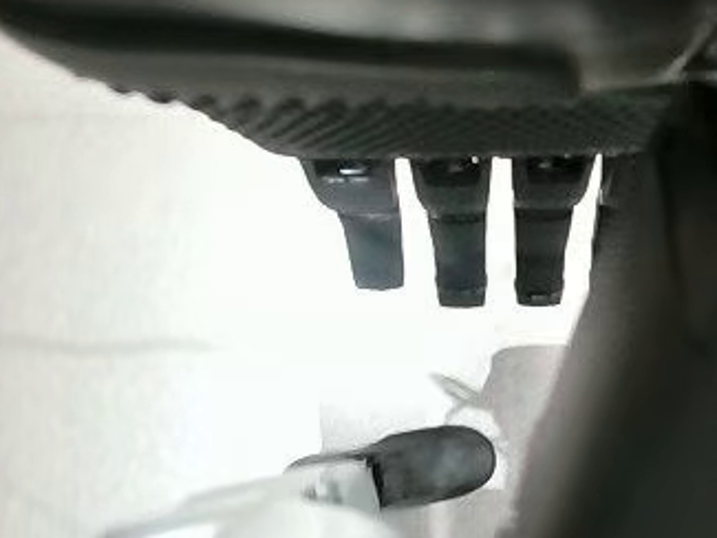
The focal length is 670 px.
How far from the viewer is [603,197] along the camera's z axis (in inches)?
5.36

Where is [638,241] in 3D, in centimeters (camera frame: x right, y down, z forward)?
(2.3, -0.3, 5.3)

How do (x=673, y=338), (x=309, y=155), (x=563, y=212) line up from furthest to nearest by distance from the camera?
(x=563, y=212)
(x=309, y=155)
(x=673, y=338)

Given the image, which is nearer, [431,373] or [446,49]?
[446,49]

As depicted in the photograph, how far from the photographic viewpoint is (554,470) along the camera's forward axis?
0.06 meters

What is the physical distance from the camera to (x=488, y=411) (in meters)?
0.61

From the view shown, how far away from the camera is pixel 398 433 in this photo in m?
0.60

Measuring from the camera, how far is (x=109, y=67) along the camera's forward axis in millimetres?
65

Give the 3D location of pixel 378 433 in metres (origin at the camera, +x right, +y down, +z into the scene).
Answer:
(0.016, 0.152, 0.619)

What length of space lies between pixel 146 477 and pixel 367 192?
576 mm

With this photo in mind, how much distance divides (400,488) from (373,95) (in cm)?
52.5

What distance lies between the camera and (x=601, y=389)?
56 millimetres

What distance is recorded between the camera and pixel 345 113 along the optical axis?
0.07 metres

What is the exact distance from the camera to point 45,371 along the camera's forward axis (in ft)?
2.17

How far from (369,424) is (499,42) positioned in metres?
0.59

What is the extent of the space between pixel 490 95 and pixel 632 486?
0.122ft

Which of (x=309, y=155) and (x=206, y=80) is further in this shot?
(x=309, y=155)

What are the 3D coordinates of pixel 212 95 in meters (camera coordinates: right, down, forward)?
(-0.013, -0.016, 0.072)

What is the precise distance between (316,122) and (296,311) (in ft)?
1.86

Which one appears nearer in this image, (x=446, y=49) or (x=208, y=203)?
(x=446, y=49)

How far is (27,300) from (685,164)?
69.0 centimetres

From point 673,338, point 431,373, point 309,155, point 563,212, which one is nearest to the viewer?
point 673,338

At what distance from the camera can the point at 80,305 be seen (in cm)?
66.3
